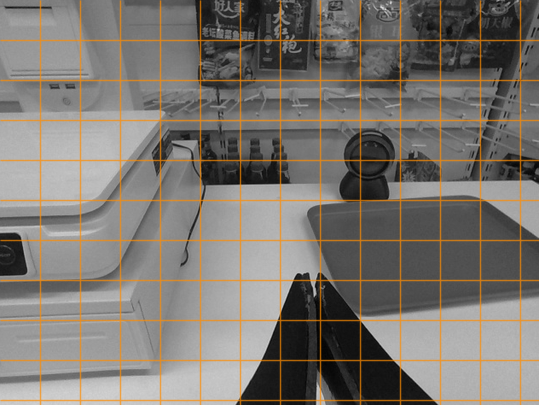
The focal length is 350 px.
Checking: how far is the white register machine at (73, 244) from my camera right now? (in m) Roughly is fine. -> 0.28 m
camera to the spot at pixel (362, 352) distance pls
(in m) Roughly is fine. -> 0.07 m
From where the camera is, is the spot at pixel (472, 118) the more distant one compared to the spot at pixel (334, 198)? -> Yes
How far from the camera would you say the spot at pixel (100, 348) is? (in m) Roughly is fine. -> 0.32 m
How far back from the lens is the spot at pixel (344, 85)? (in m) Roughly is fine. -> 1.07 m
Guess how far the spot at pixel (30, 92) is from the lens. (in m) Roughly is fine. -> 0.56 m
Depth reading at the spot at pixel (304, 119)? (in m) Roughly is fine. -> 1.12 m
